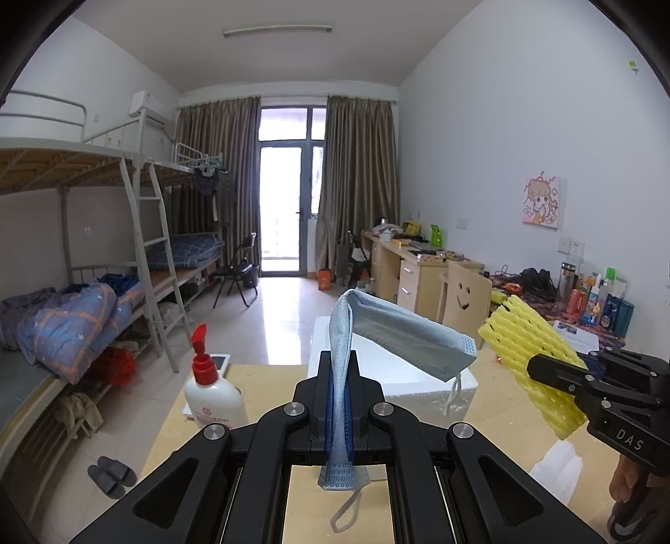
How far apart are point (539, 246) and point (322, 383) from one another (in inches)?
63.23

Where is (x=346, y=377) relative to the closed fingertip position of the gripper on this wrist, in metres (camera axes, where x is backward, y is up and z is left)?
(0.033, 0.001, -0.004)

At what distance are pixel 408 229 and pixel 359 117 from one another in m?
1.862

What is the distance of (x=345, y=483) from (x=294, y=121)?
160.28 inches

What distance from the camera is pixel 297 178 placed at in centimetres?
345.3

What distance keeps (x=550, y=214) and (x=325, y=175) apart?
9.470 ft

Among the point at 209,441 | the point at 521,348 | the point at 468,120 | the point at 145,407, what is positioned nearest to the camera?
the point at 209,441

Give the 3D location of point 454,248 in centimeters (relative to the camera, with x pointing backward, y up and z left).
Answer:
(-214.8, 38.5, -106.0)

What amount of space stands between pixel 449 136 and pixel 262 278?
9.927 ft

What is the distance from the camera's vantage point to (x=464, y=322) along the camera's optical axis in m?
1.065

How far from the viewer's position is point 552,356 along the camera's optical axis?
129 mm

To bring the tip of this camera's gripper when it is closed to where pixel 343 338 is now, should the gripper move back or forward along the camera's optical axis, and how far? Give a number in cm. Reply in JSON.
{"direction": "back", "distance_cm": 2.4}

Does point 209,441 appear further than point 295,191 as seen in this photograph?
No

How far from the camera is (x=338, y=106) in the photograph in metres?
2.988

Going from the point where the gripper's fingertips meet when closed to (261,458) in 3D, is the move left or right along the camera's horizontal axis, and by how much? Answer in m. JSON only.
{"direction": "left", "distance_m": 0.020}

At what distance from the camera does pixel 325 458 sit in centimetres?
6.8

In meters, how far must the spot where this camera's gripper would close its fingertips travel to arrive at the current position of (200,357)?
0.174

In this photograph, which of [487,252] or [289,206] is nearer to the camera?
[487,252]

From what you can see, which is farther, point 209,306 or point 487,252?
point 209,306

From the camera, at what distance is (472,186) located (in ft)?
5.808

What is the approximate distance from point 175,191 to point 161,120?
1139mm

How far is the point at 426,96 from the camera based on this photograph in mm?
2240

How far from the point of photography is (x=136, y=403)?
3.630 feet

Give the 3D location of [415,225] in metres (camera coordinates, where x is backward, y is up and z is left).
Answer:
(-2.802, 0.752, -0.901)

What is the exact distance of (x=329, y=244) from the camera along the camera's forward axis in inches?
138.89

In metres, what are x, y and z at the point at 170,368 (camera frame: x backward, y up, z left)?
(-1.511, -0.550, 1.195)

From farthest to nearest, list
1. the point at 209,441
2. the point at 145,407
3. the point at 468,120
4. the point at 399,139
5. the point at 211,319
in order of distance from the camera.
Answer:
the point at 399,139 → the point at 211,319 → the point at 468,120 → the point at 145,407 → the point at 209,441
